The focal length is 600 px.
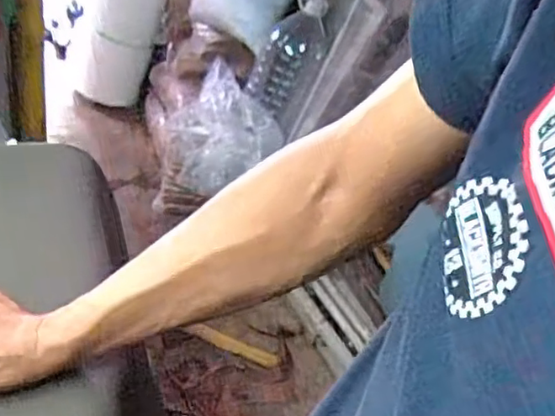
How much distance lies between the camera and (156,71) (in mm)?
2267

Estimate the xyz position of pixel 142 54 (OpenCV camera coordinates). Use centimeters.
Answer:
(-49.7, -54.4, 222.5)

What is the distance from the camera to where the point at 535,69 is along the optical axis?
26.0cm

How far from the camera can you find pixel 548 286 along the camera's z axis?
235 mm

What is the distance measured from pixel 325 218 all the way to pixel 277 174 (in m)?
0.043

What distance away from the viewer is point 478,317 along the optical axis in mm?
259

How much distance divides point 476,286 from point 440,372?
0.045 m

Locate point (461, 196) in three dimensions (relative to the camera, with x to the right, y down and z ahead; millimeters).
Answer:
(75, -3, 283)

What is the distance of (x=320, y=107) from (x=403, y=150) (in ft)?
5.433

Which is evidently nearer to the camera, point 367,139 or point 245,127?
point 367,139

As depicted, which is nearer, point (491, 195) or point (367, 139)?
point (491, 195)

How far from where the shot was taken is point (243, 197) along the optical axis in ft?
1.334

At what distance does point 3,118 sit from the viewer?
1255mm

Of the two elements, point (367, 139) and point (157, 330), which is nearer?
point (367, 139)

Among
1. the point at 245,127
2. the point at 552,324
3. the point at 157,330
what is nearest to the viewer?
the point at 552,324

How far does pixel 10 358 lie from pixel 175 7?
2053 mm

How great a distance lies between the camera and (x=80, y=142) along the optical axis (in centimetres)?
212.4

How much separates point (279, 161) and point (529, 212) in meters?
0.179

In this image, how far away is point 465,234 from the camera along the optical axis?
277 mm

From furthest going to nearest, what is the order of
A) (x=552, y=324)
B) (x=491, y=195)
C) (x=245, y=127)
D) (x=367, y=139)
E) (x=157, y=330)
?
(x=245, y=127)
(x=157, y=330)
(x=367, y=139)
(x=491, y=195)
(x=552, y=324)

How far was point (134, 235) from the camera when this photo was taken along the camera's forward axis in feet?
6.752

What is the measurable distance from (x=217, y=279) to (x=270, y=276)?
3.5 centimetres

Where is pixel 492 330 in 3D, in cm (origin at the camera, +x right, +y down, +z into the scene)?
(8.2, 5.0, 25.4)
